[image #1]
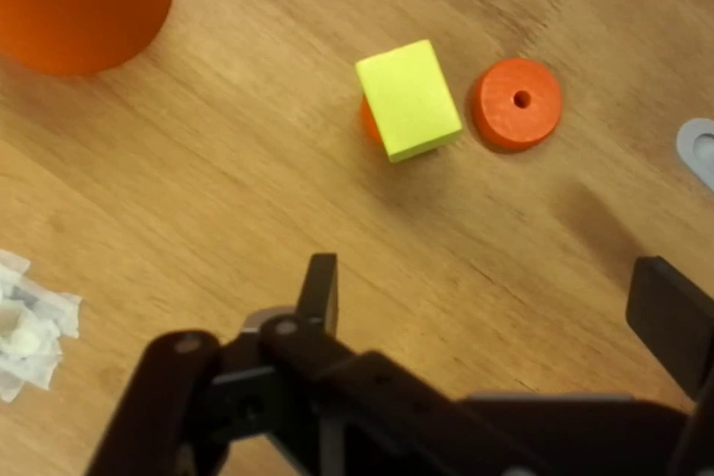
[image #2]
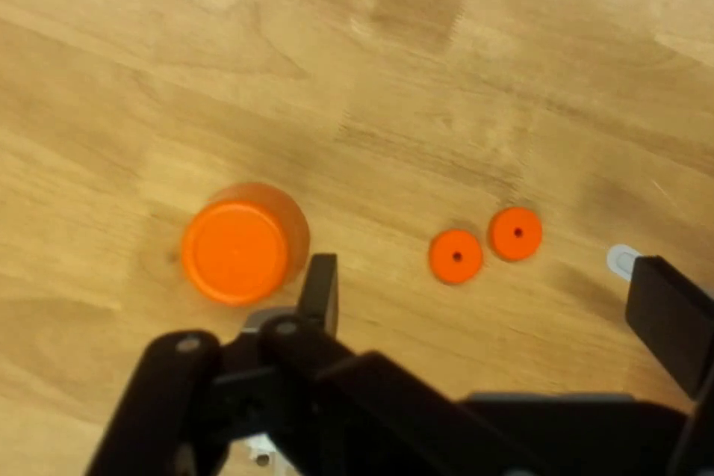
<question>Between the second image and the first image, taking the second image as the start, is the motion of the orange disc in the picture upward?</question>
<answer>yes</answer>
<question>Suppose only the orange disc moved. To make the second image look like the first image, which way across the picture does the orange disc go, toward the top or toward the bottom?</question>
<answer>toward the top</answer>
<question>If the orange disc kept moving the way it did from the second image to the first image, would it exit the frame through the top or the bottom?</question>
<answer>the top</answer>
